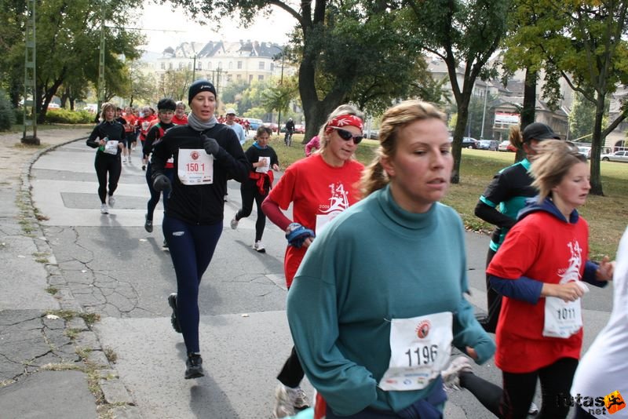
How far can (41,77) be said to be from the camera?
44.7 meters

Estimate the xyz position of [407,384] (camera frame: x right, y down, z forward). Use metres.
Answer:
(0.31, 0.59, 2.10)

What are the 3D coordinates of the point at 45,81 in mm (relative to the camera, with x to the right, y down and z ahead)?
(-19973, -9476, 46406)

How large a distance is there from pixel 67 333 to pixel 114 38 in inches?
1847

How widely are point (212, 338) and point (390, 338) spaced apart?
3.67 m

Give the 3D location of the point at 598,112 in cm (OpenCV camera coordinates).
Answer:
(944, -322, 2072)

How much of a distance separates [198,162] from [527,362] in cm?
276

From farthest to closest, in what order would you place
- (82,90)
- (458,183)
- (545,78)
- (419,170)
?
(82,90), (545,78), (458,183), (419,170)

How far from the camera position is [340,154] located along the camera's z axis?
4211 mm

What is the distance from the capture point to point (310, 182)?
13.9 ft

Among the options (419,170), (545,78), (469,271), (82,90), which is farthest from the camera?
(82,90)

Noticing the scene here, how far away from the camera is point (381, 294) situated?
2.00 metres

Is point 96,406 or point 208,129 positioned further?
point 208,129

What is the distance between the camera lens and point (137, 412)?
3.91 m

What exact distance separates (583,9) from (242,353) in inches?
814

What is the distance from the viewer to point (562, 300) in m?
3.14

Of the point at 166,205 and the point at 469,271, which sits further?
the point at 469,271

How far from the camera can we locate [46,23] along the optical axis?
43375 millimetres

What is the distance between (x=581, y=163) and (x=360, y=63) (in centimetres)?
2710

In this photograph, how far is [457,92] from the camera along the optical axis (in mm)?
22547

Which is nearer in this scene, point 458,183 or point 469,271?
point 469,271

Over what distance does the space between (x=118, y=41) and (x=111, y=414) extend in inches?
1910

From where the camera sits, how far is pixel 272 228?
1096 cm
